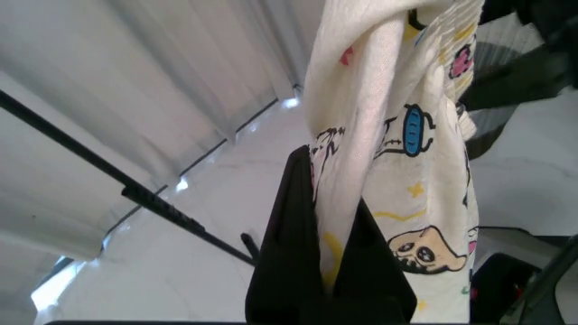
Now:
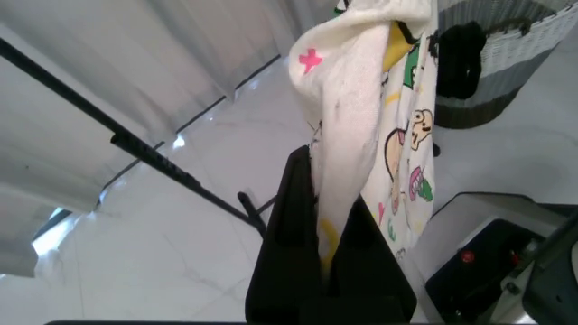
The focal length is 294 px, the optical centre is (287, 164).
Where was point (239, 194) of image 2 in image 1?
[242, 235]
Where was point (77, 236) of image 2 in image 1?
[79, 283]
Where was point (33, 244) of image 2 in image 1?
[33, 296]
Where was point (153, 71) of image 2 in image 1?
[158, 120]
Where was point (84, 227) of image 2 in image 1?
[87, 274]
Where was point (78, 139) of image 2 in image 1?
[84, 187]
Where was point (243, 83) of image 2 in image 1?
[243, 126]
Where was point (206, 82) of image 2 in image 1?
[208, 127]
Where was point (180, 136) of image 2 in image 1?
[183, 179]
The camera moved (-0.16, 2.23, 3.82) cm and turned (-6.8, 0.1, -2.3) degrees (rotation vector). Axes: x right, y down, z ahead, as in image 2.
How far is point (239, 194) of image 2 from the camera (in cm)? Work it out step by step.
Match in image 1: (242, 235)
Lens distortion: small
With the camera's turn undone = (242, 235) rotated by (6.8, -0.1, 2.3) degrees = (240, 197)
Parallax in y = 197 - 194 = 3 px, too small to triangulate
Depth ≈ 127.3 cm
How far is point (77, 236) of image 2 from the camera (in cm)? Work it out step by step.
Match in image 1: (79, 283)
Lens distortion: small
With the camera's turn undone = (79, 283) rotated by (6.8, -0.1, 2.3) degrees = (82, 236)
Parallax in x = 82 - 77 = 5 px, too small to triangulate
Depth ≈ 150.7 cm
